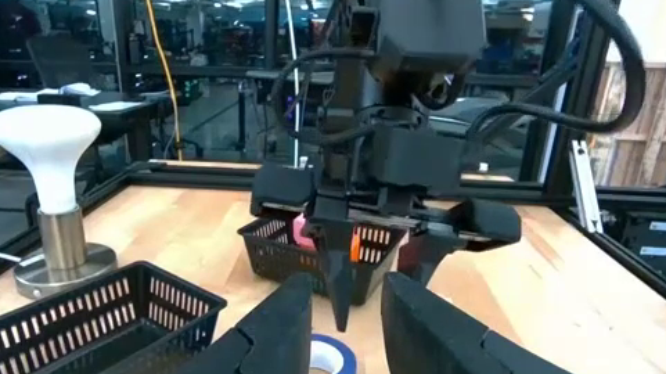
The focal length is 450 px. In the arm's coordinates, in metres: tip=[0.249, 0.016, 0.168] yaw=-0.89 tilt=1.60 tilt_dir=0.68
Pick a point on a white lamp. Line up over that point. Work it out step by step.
White lamp: at (45, 133)
Where the gripper would land: below the picture
Error right in the picture: about -0.241 m
Error up in the picture: about 0.300 m
Picture right, in the arm's axes = (cos(yaw), sin(yaw)) = (cos(-0.89), sin(-0.89)) = (0.629, -0.777)
Picture up, in the arm's axes = (-sin(yaw), cos(yaw)) = (0.777, 0.629)
Move = error right * picture right + error up * picture up = -0.241 * (0.629, -0.777) + 0.300 * (0.777, 0.629) = (0.082, 0.376) m
New position = tip + move = (0.249, 0.016) + (0.082, 0.376) = (0.331, 0.392) m
Distance to move = sqrt(0.082^2 + 0.376^2) = 0.385 m
Lined up already (within 0.02 m)? 0.385 >= 0.02, so no
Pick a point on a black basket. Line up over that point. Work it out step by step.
Black basket: at (119, 328)
Where the gripper would land: below the picture
Error right in the picture: about -0.163 m
Error up in the picture: about 0.237 m
Picture right, in the arm's axes = (cos(yaw), sin(yaw)) = (cos(-0.89), sin(-0.89)) = (0.629, -0.777)
Picture up, in the arm's axes = (-sin(yaw), cos(yaw)) = (0.777, 0.629)
Move = error right * picture right + error up * picture up = -0.163 * (0.629, -0.777) + 0.237 * (0.777, 0.629) = (0.082, 0.276) m
New position = tip + move = (0.249, 0.016) + (0.082, 0.276) = (0.331, 0.292) m
Distance to move = sqrt(0.082^2 + 0.276^2) = 0.288 m
Lined up already (within 0.02 m)? 0.288 >= 0.02, so no
